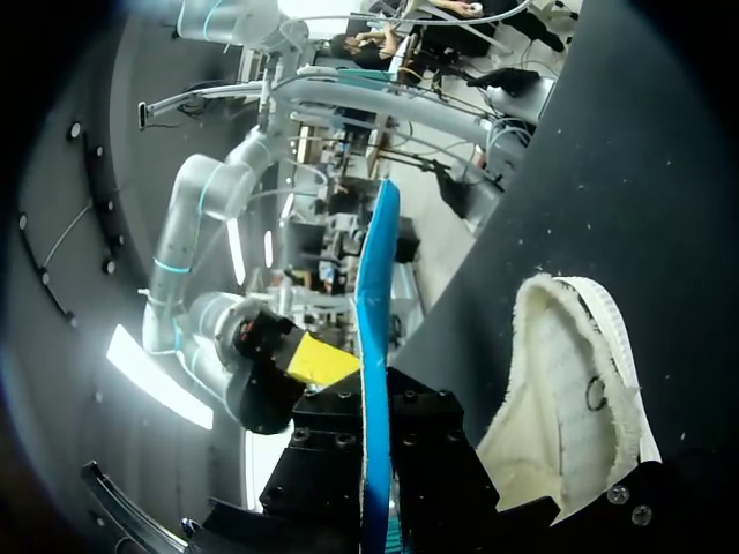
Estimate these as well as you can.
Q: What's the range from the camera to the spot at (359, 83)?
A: 65.4 cm.
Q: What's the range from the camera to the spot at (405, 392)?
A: 9.0 cm.
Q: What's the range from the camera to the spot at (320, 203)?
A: 459.4 cm.
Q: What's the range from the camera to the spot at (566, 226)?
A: 16.0 cm.
